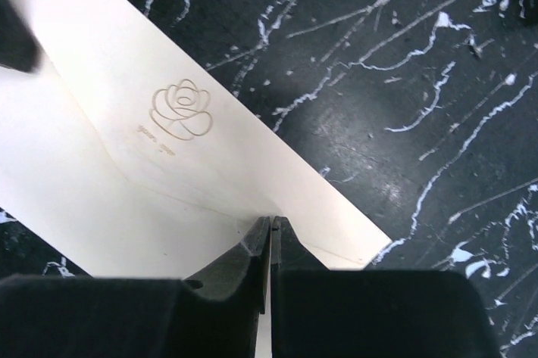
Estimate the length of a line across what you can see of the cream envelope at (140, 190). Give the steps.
Actual size: about 10.7 cm
Opposite edges: (76, 262), (228, 93)
Size in pixels = sqrt((228 - 76)^2 + (262 - 93)^2) = 227 px
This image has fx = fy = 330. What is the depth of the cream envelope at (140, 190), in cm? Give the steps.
Distance = focal length * actual size / size in pixels = 330 * 10.7 / 227 = 15.6 cm
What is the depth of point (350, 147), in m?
0.147
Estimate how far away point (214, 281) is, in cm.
7.4
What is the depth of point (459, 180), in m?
0.151
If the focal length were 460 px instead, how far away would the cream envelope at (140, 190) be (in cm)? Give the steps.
Distance = focal length * actual size / size in pixels = 460 * 10.7 / 227 = 21.7 cm
